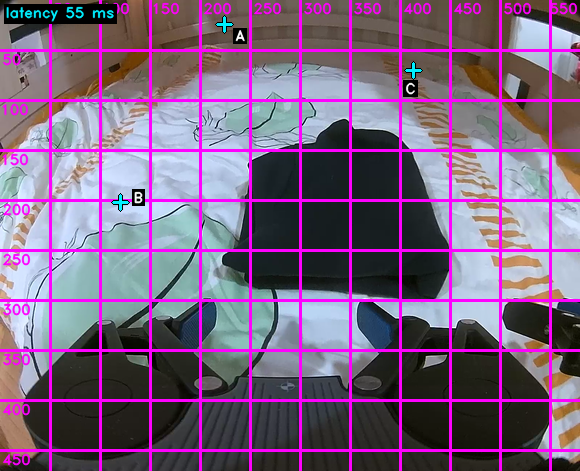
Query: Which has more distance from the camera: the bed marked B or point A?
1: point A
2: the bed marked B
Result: 1
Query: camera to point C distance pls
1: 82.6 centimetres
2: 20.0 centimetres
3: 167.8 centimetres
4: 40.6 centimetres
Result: 1
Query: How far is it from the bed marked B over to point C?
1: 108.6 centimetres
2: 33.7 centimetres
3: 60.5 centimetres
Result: 1
